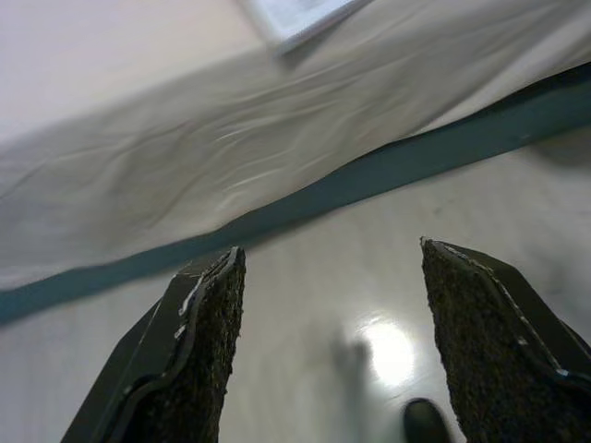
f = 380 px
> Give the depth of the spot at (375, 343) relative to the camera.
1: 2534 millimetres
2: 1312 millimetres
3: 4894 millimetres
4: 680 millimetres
4
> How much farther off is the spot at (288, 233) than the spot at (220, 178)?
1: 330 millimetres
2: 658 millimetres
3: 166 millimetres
1
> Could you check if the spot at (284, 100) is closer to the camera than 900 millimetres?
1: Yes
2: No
1
